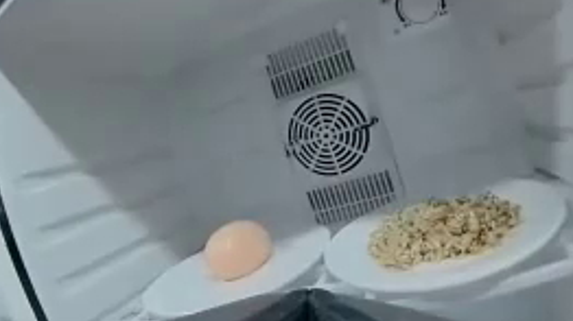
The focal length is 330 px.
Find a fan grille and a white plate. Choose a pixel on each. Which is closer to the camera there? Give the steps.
Fan grille: pixel (326, 134), depth ≈ 32.6 cm
White plate: pixel (541, 199), depth ≈ 19.3 cm
Depths: 19.3 < 32.6
Answer: white plate
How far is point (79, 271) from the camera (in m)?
0.214
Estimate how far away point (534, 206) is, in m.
0.188
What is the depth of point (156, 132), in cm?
34.2
